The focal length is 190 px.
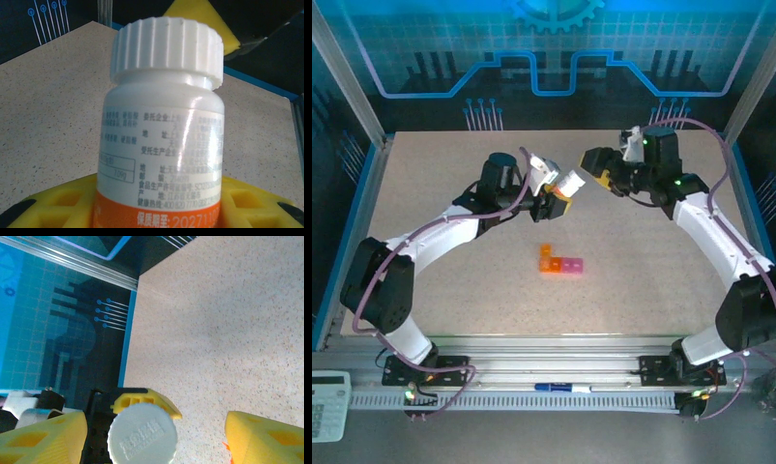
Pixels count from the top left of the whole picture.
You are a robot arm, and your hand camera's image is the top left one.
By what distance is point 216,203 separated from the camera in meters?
0.061

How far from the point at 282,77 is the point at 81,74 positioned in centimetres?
59.9

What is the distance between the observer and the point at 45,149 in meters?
0.313

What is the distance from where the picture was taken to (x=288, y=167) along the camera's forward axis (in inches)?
14.98

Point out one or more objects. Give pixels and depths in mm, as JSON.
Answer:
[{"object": "bottle", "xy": [161, 143], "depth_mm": 54}, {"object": "ribbed screw cap", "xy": [166, 47], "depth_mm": 59}]

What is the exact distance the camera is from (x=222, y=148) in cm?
6.7

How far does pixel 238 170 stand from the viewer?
0.355 metres

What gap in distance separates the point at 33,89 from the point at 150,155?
43.3 centimetres

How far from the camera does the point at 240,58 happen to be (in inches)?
23.44

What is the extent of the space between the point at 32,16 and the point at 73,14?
0.466ft

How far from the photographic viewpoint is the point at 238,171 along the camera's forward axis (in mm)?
353

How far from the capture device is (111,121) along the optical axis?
61mm

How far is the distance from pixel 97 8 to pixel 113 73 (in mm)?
715

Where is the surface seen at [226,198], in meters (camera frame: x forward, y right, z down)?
(0.066, 0.027, 0.030)

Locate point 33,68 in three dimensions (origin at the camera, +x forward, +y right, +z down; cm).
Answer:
(44.0, -28.4, -10.7)

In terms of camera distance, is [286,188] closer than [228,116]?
Yes

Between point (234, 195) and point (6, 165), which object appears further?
point (6, 165)

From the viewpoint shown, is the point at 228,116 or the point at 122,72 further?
the point at 228,116
